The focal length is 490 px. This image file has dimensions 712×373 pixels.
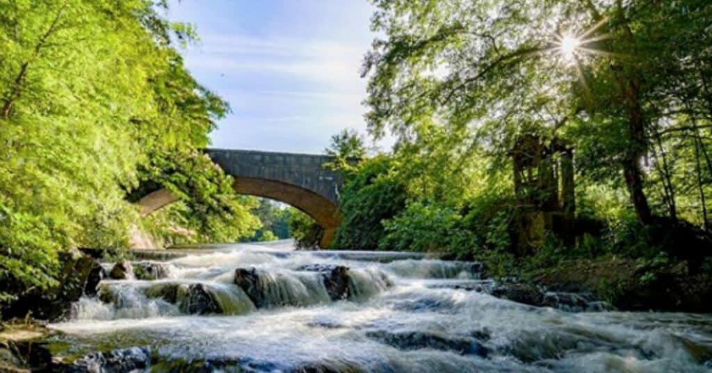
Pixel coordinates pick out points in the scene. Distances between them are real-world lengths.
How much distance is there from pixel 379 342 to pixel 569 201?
4.57m

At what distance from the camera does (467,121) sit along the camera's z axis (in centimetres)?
754

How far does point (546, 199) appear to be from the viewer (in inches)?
317

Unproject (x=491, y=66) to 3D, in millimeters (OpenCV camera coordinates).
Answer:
(1959, -1738, 7078)

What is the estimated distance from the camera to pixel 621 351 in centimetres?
404

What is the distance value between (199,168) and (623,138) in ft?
27.4

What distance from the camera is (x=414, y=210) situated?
12.0 meters

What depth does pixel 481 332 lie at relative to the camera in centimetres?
438

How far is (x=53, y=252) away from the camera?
3.79 m

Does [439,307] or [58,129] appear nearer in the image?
[58,129]

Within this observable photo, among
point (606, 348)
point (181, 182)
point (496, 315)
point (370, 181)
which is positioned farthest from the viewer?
point (370, 181)

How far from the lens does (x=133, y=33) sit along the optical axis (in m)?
4.63

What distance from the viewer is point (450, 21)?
7.32m

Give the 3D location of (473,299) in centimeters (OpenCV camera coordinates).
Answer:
(144, 138, 595)

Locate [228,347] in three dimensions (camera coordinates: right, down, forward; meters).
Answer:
(-0.96, 1.21, 3.68)

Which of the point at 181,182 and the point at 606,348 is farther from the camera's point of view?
the point at 181,182

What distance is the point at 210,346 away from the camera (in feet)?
12.1

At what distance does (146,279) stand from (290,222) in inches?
649

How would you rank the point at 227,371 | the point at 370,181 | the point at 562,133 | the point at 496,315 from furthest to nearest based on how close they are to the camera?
the point at 370,181 → the point at 562,133 → the point at 496,315 → the point at 227,371

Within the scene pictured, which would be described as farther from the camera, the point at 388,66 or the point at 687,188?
the point at 388,66

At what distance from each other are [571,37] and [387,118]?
281 centimetres

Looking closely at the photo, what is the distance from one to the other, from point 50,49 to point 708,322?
6444mm

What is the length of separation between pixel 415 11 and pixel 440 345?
5206 millimetres
